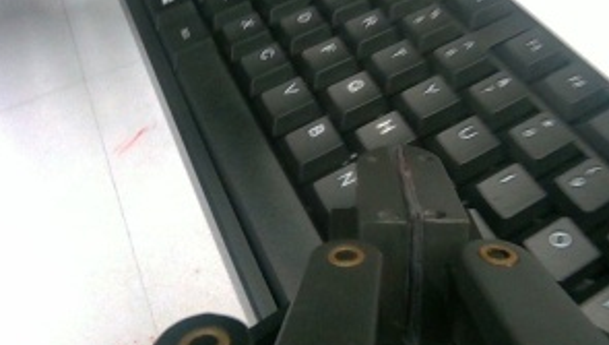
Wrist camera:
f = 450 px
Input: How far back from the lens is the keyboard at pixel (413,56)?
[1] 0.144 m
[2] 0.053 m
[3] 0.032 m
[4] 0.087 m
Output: [1] 0.144 m
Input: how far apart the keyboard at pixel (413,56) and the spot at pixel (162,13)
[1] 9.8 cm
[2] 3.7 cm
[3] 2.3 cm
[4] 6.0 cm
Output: [1] 9.8 cm
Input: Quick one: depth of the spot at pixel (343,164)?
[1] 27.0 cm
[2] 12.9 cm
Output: [2] 12.9 cm
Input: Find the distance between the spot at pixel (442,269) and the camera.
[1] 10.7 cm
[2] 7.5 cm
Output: [2] 7.5 cm
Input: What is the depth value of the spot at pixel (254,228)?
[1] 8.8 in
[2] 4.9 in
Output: [2] 4.9 in
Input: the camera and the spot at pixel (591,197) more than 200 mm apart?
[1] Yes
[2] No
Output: [2] No
